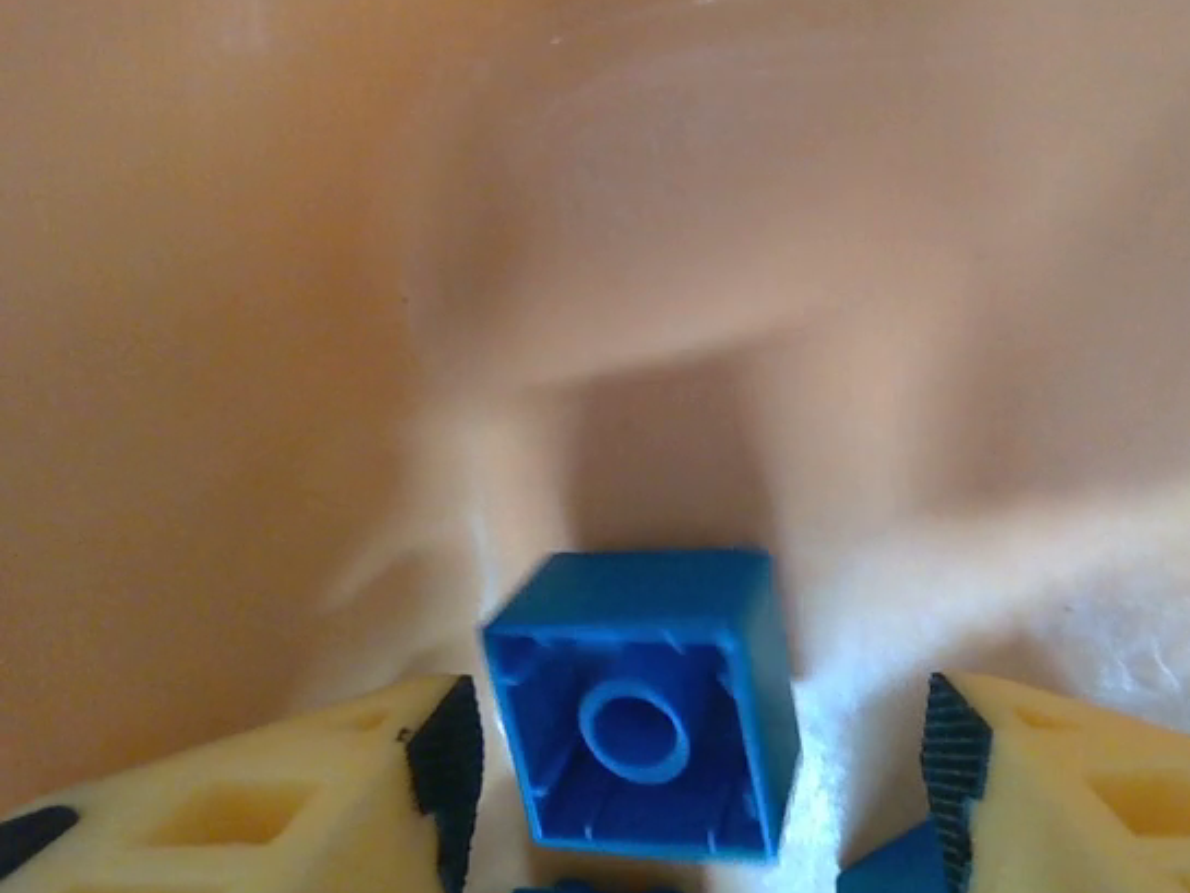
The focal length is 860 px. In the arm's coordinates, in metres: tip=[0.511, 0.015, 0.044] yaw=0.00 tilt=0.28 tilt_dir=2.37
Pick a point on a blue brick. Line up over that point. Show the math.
Blue brick: at (638, 701)
Going straight down, the gripper lands at: (713, 689)
Error right in the image ~ -0.010 m
Error up in the image ~ -0.006 m
Image right, in the arm's axes = (cos(yaw), sin(yaw)) = (cos(0.00), sin(0.00)) = (1.000, 0.000)
Image up, in the arm's axes = (-sin(yaw), cos(yaw)) = (0.000, 1.000)
Move = error right * image right + error up * image up = -0.010 * (1.000, 0.000) + (-0.006) * (0.000, 1.000) = (-0.010, -0.006) m
Target = tip + move = (0.511, 0.015) + (-0.010, -0.006) = (0.501, 0.009) m
Distance to move = sqrt((-0.010)**2 + (-0.006)**2) = 0.012 m
Lined up to begin with (within 0.02 m)? 0.012 < 0.02, so yes
